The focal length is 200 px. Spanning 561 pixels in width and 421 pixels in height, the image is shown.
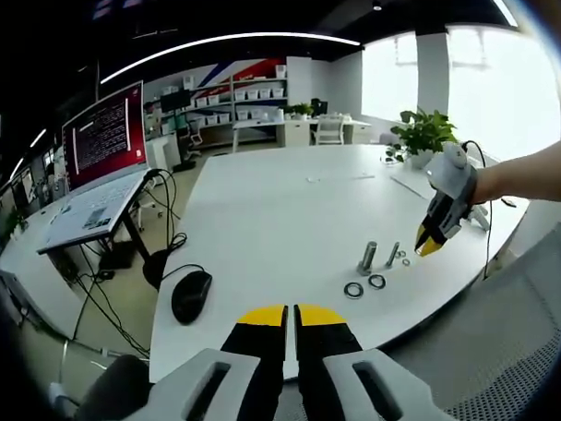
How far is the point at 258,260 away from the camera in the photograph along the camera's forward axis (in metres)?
0.398

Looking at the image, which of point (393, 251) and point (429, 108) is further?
point (429, 108)

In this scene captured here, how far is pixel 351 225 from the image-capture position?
1.583ft

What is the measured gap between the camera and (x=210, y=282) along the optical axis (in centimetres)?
34.4

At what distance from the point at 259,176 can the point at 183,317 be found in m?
0.630

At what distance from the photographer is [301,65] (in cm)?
428.7

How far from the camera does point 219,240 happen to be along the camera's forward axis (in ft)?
1.514

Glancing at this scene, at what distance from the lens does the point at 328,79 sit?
15.001 feet

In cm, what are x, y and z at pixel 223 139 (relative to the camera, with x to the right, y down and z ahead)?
(-148.0, -184.2, 471.8)

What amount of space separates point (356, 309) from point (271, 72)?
5.765 metres

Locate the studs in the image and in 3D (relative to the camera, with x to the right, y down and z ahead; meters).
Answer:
(366, 257), at (0.160, 0.085, 0.330)

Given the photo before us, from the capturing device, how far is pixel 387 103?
2.808 metres

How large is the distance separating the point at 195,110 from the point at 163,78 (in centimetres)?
159.6

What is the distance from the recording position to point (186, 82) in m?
4.082

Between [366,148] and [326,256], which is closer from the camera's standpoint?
[326,256]

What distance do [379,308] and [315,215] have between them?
31.2 cm

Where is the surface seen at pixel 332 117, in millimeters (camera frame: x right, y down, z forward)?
(854, -1550, 2915)

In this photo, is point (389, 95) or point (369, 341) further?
point (389, 95)
